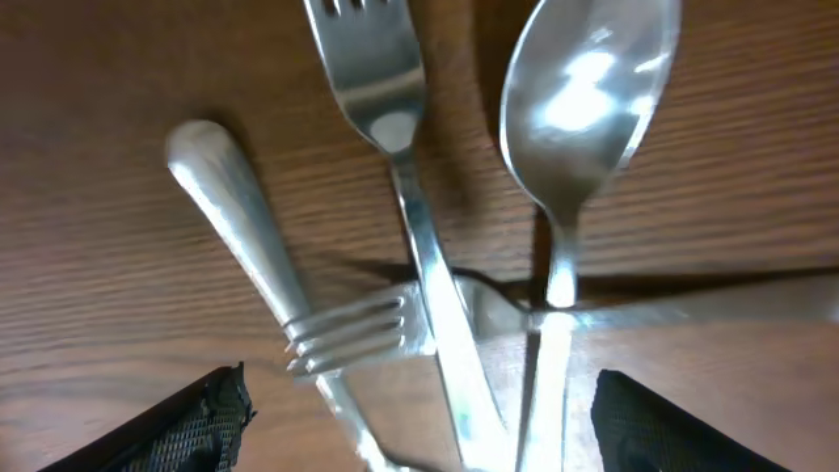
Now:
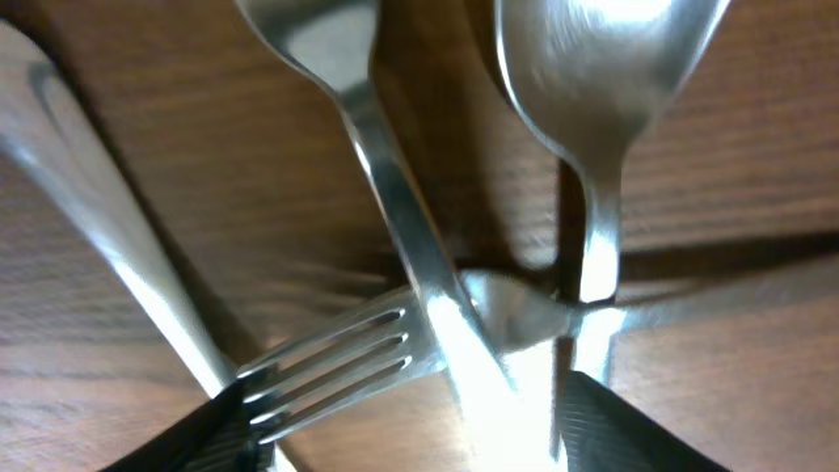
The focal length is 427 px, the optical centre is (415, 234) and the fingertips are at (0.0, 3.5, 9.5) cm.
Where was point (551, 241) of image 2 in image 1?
[528, 269]
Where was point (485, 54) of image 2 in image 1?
[494, 139]
